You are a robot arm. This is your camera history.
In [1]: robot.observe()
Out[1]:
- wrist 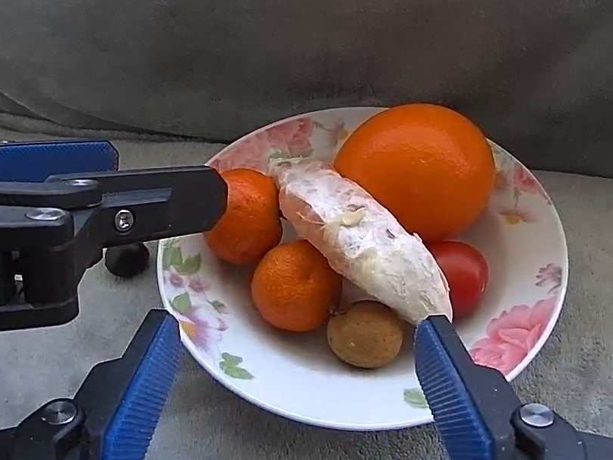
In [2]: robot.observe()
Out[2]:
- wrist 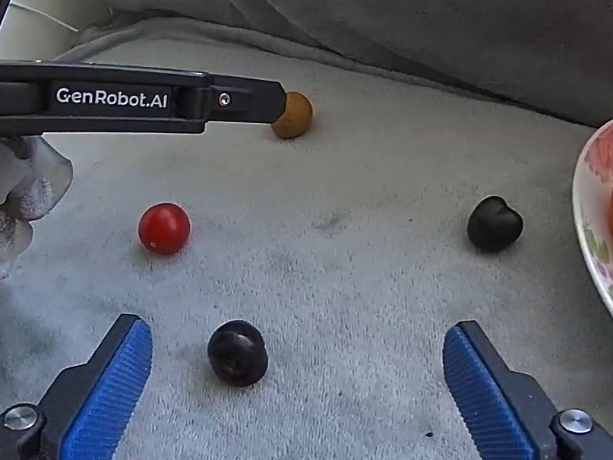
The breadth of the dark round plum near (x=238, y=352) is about 2.1 cm.
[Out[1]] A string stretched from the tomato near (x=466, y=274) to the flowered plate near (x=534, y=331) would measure 3.6 cm.
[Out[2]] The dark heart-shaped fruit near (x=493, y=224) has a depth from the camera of 18.6 cm.
